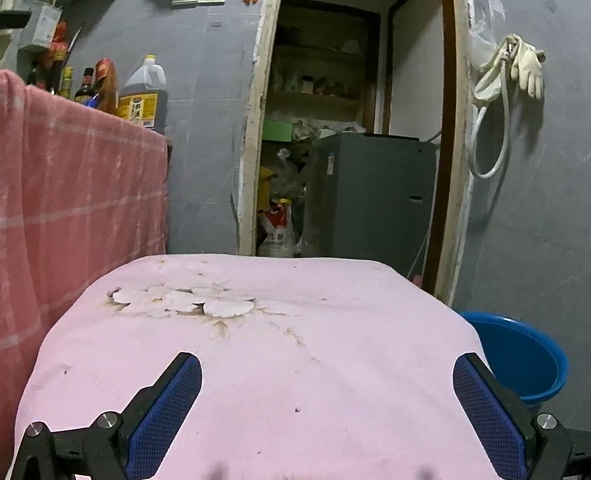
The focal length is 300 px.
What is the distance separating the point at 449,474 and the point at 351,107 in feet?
7.517

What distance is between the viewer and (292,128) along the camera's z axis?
196.8 centimetres

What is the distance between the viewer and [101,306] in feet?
0.892

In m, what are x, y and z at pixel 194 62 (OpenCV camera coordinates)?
(-0.302, -0.523, 0.738)

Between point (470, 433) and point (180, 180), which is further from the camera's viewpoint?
point (180, 180)

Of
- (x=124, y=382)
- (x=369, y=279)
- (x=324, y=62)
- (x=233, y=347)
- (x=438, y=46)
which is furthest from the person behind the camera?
(x=324, y=62)

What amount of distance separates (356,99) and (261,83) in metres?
1.501

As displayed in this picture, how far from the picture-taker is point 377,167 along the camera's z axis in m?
1.257

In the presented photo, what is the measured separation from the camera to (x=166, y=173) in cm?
72.6

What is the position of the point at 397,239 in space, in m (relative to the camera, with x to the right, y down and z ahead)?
(0.467, -0.008, 1.339)

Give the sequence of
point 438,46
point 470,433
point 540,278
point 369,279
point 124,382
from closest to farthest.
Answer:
point 470,433 < point 124,382 < point 369,279 < point 540,278 < point 438,46

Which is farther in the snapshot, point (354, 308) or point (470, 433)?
point (354, 308)

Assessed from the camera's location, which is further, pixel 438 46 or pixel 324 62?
pixel 324 62

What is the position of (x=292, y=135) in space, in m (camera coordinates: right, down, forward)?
(-0.028, -0.700, 1.947)

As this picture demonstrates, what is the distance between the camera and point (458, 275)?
3.265 feet

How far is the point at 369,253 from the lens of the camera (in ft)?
4.360

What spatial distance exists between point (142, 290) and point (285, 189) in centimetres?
158.2

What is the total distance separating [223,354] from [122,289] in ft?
0.614

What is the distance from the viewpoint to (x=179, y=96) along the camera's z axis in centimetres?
75.2

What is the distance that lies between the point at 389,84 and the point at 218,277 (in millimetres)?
2009

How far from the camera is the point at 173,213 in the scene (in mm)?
819

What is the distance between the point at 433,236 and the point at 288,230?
94.9 cm

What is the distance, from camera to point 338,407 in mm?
163
